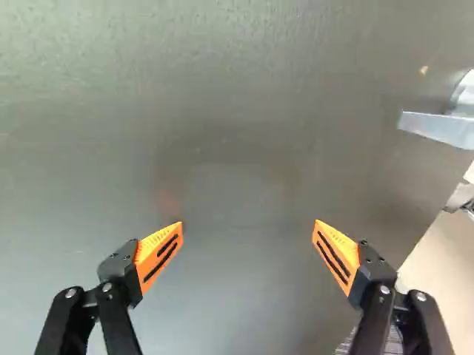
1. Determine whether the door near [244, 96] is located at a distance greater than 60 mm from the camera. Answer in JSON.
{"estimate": true}
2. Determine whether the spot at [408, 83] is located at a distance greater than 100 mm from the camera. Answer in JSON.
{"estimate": true}
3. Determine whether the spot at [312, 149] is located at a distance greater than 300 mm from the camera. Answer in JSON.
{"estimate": false}
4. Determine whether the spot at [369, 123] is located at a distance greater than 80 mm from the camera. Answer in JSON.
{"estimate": true}
